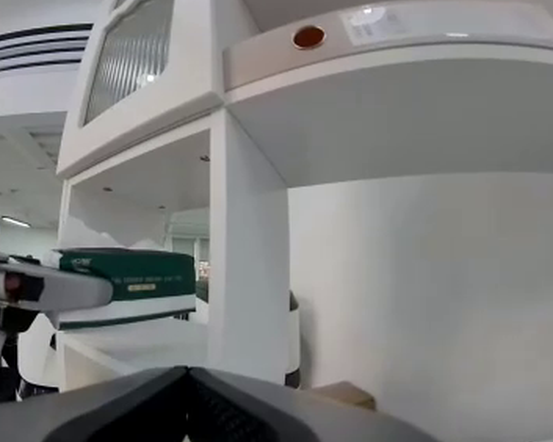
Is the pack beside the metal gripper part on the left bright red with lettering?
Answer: No, it is dark green with lettering.
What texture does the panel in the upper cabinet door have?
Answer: The panel has vertical ridges, like fluted glass.
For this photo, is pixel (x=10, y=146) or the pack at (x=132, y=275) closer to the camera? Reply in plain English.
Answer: the pack at (x=132, y=275)
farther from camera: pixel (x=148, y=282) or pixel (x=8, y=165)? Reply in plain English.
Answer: The more distant is pixel (x=8, y=165).
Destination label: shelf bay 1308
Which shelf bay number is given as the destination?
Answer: Bay 1308
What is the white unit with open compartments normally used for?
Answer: It is normally used for storing or displaying things.
